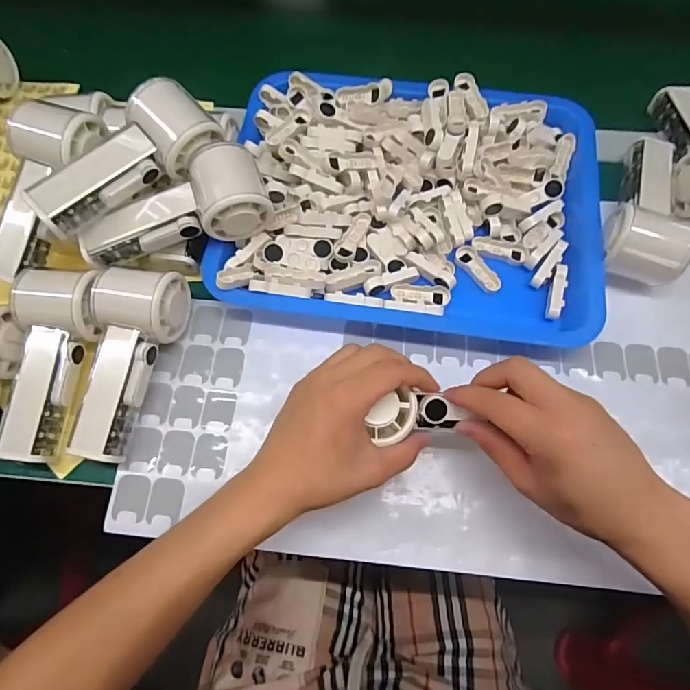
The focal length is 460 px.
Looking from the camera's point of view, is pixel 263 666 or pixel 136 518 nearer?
pixel 136 518

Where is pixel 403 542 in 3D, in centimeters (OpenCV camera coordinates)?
(4.3, 14.4, 33.4)

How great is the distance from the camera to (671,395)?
1.220 feet

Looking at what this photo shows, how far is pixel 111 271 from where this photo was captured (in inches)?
14.43

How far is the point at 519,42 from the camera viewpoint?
3.379 feet

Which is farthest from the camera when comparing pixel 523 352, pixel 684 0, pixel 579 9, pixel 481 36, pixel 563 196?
pixel 481 36

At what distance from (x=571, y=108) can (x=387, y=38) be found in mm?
839

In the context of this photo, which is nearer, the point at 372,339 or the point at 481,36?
the point at 372,339

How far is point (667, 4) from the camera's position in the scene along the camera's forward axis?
836 millimetres

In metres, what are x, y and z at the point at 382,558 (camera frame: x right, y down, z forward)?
(0.027, 0.154, 0.330)

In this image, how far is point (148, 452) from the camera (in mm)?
361

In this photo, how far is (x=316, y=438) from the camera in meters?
0.274

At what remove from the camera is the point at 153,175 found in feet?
1.203

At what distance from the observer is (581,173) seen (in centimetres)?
42.5

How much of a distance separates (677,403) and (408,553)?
0.249 meters

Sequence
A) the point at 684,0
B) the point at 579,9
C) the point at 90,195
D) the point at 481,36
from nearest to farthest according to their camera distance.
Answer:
1. the point at 90,195
2. the point at 684,0
3. the point at 579,9
4. the point at 481,36

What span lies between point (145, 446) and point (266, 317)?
142mm

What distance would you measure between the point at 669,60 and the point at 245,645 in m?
1.204

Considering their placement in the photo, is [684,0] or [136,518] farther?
[684,0]

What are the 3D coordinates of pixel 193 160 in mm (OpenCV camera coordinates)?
(-122, -148, 367)

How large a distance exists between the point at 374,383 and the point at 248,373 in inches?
5.57

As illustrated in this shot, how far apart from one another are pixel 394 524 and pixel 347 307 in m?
0.177

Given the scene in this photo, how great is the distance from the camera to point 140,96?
0.350 m
